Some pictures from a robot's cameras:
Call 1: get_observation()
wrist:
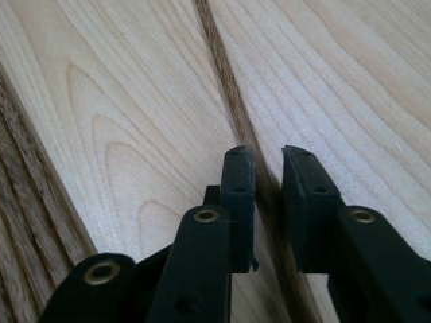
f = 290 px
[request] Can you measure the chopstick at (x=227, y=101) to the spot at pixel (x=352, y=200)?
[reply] 6.4 centimetres
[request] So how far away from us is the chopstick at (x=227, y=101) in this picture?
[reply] 12.6 centimetres
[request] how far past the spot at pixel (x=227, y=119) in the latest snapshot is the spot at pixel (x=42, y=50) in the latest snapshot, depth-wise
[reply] 2.2 centimetres
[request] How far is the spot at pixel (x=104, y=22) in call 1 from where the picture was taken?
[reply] 14.8 centimetres
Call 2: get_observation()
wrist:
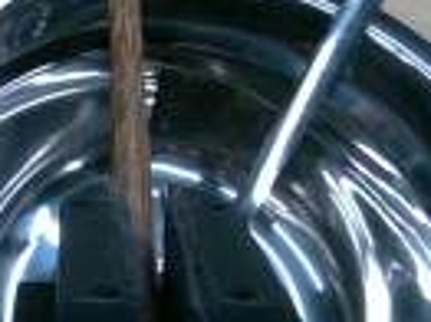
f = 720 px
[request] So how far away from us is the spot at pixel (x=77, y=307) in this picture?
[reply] 7.4 centimetres
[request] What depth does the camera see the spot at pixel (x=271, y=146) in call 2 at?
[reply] 15.9 centimetres
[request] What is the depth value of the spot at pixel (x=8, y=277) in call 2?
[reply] 14.8 centimetres
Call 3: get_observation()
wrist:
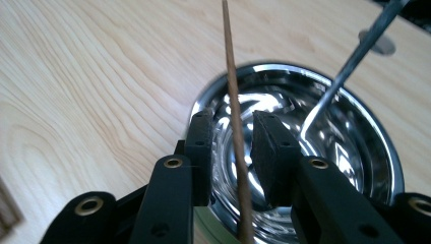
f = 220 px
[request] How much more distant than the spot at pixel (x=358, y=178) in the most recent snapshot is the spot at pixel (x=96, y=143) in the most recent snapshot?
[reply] 2.4 centimetres
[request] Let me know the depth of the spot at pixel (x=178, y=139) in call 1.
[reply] 12.2 centimetres
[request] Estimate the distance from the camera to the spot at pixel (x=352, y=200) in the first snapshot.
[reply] 10.6 centimetres
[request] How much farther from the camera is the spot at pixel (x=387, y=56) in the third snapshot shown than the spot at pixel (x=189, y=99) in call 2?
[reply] 10.5 centimetres
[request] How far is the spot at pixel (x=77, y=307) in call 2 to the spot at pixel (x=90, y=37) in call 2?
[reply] 9.3 centimetres
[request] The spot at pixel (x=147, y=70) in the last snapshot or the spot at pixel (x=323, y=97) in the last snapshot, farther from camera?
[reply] the spot at pixel (x=147, y=70) in the last snapshot
